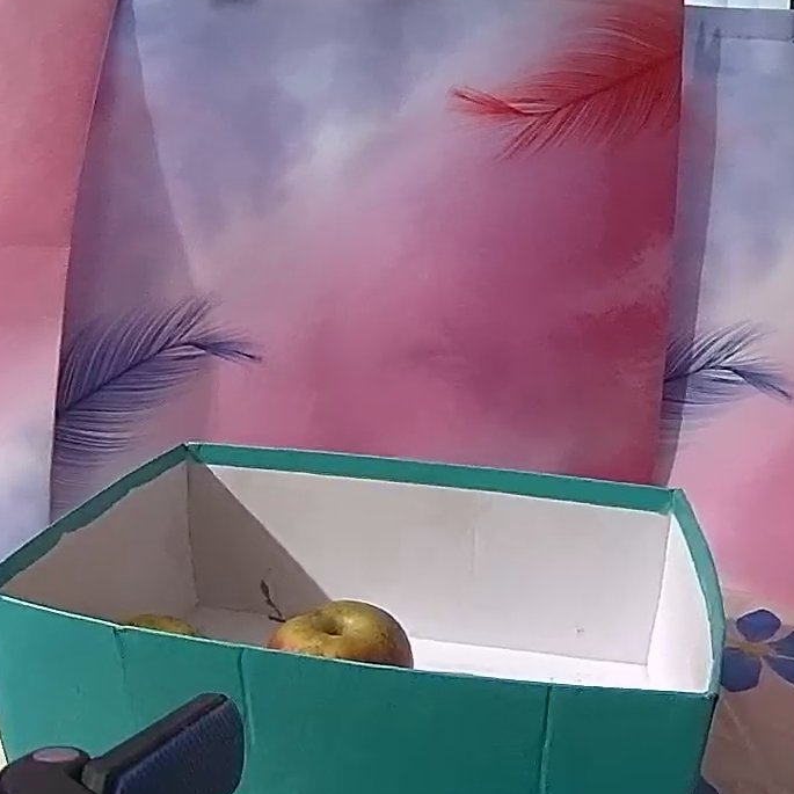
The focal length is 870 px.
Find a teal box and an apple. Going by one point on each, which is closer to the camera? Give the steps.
Teal box: pixel (519, 772), depth ≈ 27.5 cm
Apple: pixel (339, 631), depth ≈ 38.9 cm
Comparison: 27.5 < 38.9
Closer to the camera: teal box
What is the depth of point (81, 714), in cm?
29.0
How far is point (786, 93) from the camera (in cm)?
50.3
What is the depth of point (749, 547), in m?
0.58
